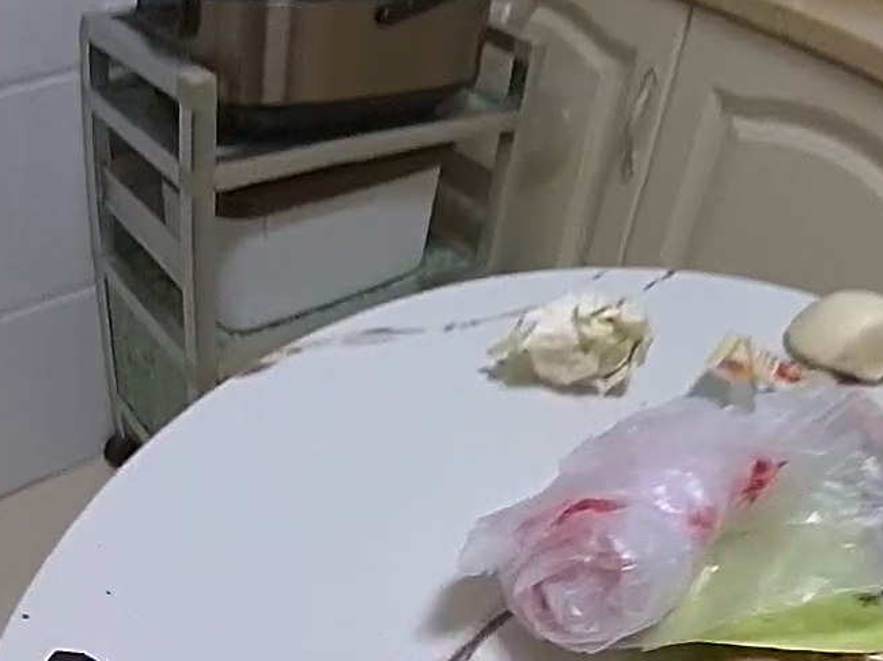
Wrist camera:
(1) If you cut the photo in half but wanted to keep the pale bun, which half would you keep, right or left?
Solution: right
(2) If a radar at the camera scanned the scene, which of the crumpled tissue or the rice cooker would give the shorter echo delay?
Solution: the crumpled tissue
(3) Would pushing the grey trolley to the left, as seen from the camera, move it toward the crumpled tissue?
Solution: no
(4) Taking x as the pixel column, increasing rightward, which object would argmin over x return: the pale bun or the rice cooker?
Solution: the rice cooker
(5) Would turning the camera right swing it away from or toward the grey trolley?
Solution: away from
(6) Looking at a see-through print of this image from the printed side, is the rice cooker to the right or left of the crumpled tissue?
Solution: left
